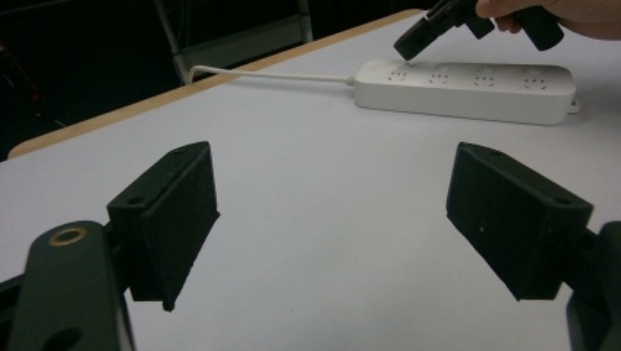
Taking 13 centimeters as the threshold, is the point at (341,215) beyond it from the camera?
yes

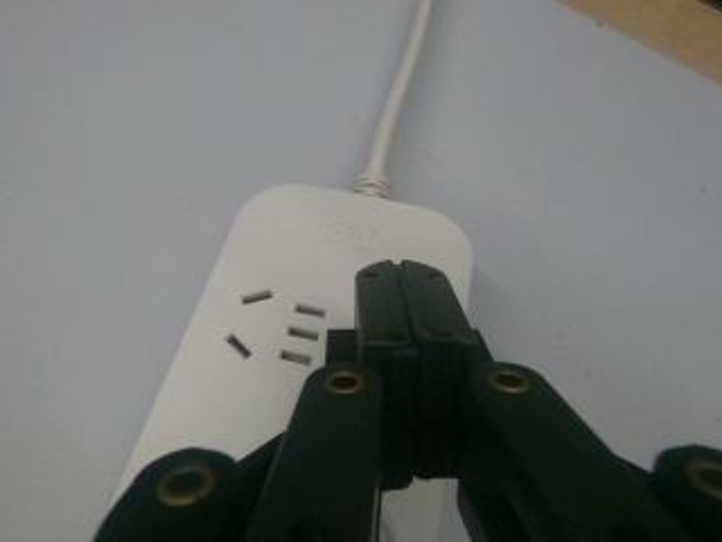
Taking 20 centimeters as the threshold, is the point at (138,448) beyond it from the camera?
no

